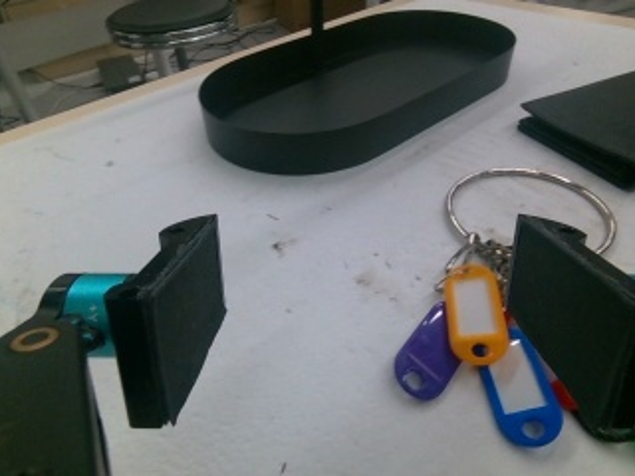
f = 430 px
So how far away from us is the tags at (475, 314) in this picture? Tell me briefly.
It's about 0.172 m away.

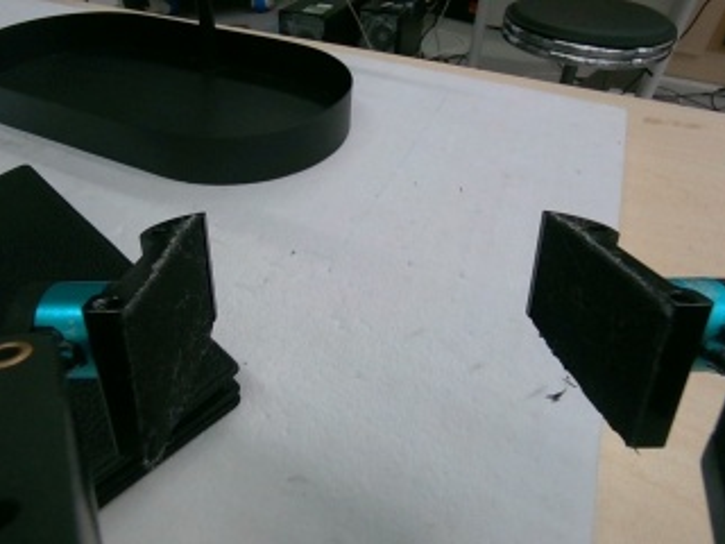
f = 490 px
So how far away from us is the spot at (248, 202) in this picture? Tell me briefly.
It's about 0.264 m away.

